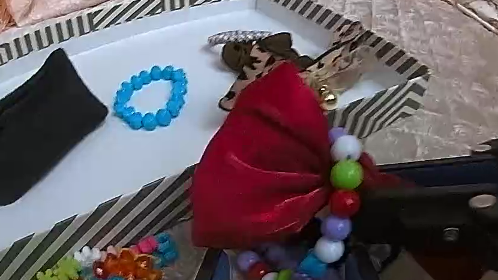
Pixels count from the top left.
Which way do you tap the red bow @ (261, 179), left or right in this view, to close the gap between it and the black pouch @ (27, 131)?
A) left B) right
A)
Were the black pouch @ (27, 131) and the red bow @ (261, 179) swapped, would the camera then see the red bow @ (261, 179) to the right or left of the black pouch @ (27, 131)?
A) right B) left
B)
